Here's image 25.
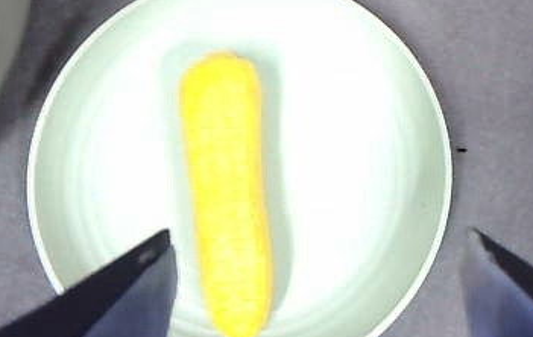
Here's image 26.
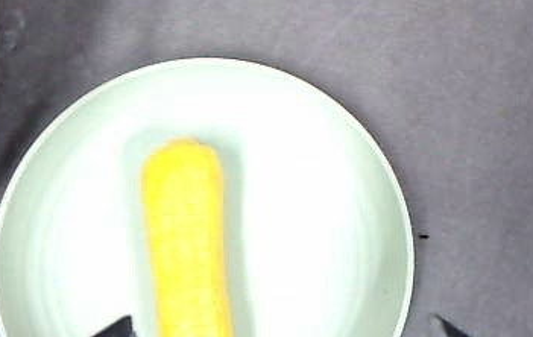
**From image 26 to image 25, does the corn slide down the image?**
no

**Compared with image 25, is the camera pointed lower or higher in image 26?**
higher

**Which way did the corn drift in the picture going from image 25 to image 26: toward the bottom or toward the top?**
toward the bottom

